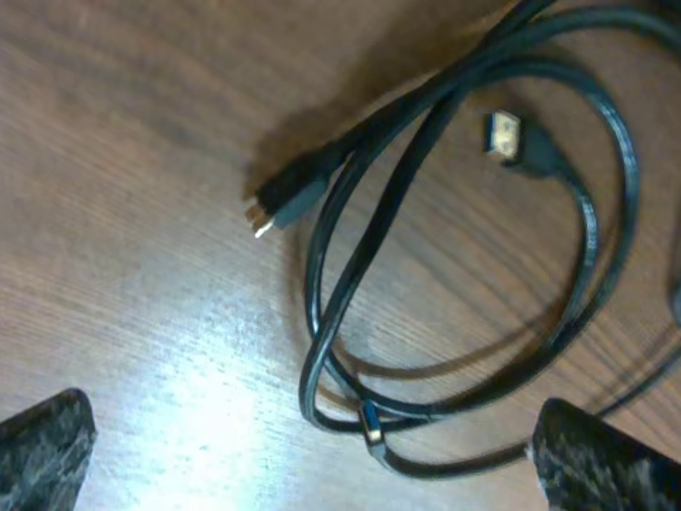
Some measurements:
What is the Euclidean distance between the spot at pixel column 437, row 175 and the spot at pixel column 287, row 41?
[1] 13.8 cm
[2] 6.5 cm
[3] 1.5 cm
[4] 3.1 cm
Answer: 2
Is it the spot at pixel column 287, row 41 or the spot at pixel column 443, row 162 that's closer to the camera?
[1] the spot at pixel column 443, row 162
[2] the spot at pixel column 287, row 41
Answer: 2
Which one's further back, the spot at pixel column 2, row 33 or the spot at pixel column 163, row 351?
[1] the spot at pixel column 2, row 33
[2] the spot at pixel column 163, row 351
Answer: 2
How much greater is the camera distance to the spot at pixel column 437, row 175 than to the spot at pixel column 10, row 462?
[1] 15.9 cm
[2] 8.9 cm
Answer: 2
